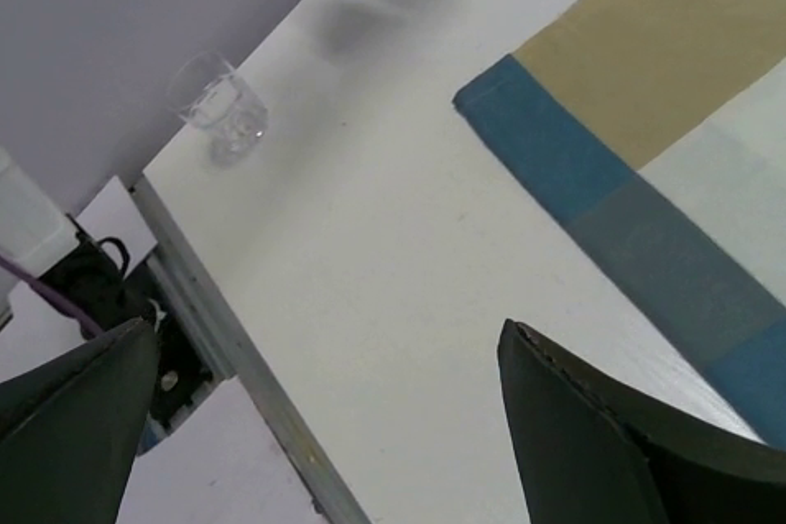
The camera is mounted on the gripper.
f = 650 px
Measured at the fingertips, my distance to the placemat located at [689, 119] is 39.8 centimetres.
